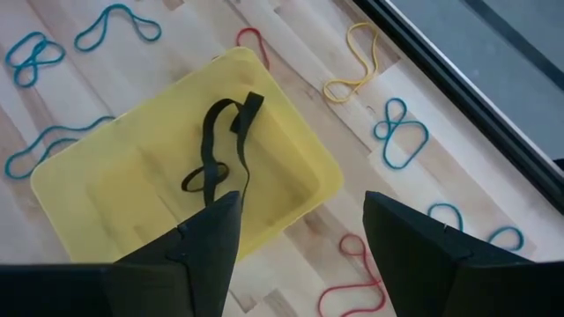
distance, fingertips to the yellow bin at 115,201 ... 0.30 meters.
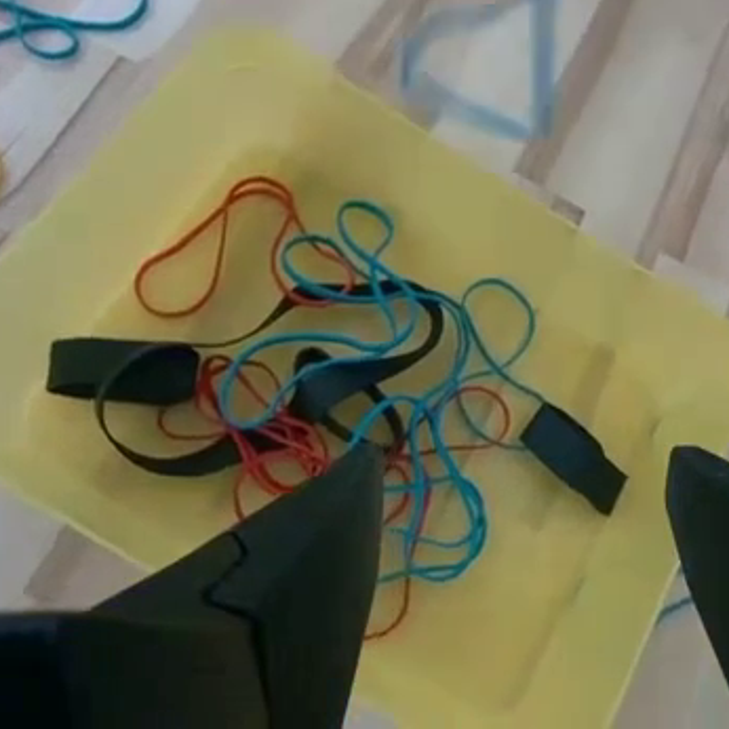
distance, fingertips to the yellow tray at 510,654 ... 0.20 meters.
